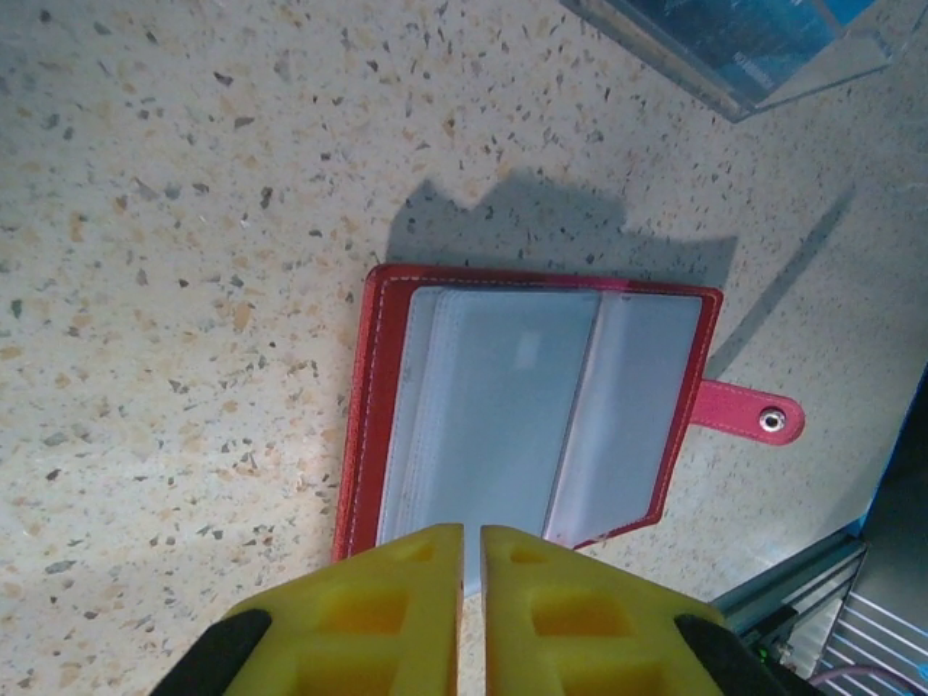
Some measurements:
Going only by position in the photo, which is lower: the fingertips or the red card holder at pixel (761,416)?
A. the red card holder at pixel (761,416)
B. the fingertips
B.
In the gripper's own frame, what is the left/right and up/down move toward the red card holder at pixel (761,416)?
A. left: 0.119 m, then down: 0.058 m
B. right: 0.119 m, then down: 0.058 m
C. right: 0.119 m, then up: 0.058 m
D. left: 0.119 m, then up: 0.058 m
B.
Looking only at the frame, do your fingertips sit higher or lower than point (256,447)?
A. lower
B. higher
A.
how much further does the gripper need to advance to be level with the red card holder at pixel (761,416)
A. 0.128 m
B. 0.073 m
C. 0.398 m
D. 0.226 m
A.
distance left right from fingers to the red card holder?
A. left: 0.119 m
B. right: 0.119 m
B.
